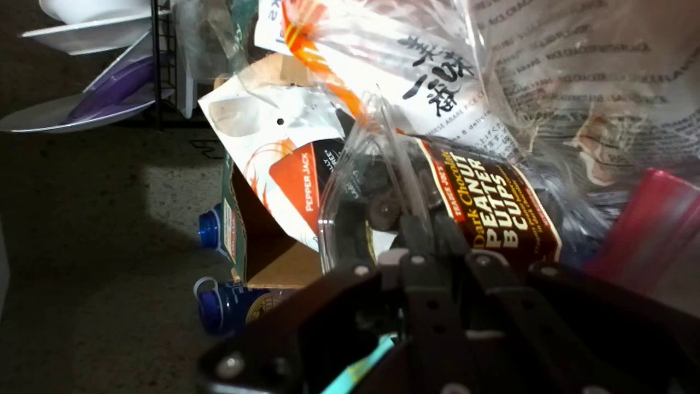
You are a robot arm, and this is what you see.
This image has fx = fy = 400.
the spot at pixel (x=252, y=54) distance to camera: 432 mm
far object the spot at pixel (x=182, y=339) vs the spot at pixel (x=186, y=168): the spot at pixel (x=186, y=168)
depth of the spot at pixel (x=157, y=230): 1005 mm
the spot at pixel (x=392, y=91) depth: 210 mm
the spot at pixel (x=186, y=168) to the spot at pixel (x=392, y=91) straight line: 897 mm
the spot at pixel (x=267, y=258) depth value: 534 mm
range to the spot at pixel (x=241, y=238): 483 mm
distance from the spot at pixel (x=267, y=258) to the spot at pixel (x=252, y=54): 256 mm
